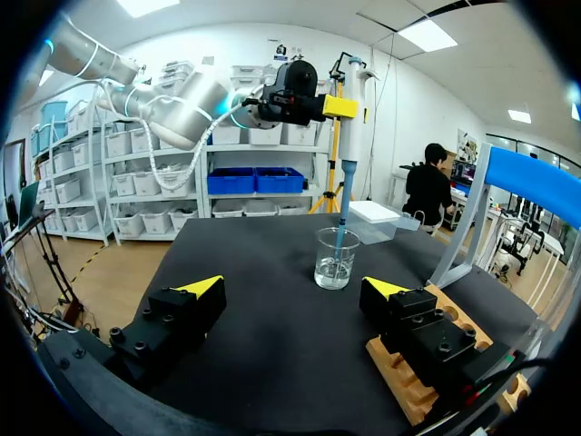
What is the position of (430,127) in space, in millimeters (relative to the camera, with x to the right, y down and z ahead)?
(2377, -1472, 2472)

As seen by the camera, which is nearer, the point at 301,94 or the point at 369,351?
the point at 369,351

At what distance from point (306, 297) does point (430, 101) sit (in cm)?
376.2

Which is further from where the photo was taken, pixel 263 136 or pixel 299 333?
pixel 263 136

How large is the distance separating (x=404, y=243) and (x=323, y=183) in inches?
75.73

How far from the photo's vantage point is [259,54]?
5.369ft

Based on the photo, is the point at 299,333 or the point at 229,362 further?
the point at 299,333

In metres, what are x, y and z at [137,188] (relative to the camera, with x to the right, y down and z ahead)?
(-1.510, -0.228, 1.377)

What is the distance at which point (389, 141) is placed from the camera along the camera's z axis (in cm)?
236.8

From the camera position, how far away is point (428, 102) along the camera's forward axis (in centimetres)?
230.2

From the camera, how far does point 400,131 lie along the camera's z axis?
2.36m

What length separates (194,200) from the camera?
1860 mm

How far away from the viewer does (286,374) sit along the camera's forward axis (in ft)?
0.47

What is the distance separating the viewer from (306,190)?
182.3cm

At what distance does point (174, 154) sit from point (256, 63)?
1.39 meters

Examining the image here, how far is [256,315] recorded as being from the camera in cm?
22.3

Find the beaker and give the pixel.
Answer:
(335,259)

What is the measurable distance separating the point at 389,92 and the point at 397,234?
105.50 inches
